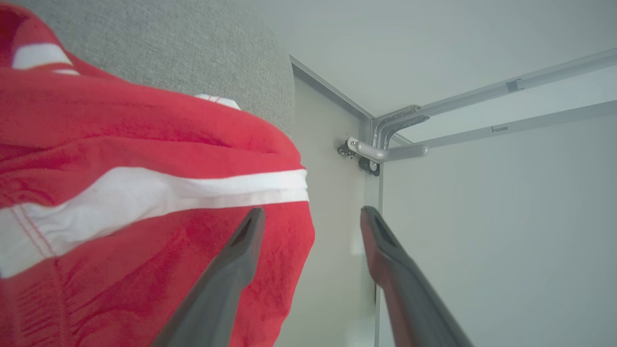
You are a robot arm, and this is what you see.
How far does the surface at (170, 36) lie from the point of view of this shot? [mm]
162
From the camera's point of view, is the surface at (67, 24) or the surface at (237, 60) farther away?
surface at (237, 60)
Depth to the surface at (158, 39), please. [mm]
157
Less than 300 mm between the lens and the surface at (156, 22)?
yes
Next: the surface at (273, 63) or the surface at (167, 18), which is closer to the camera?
surface at (167, 18)
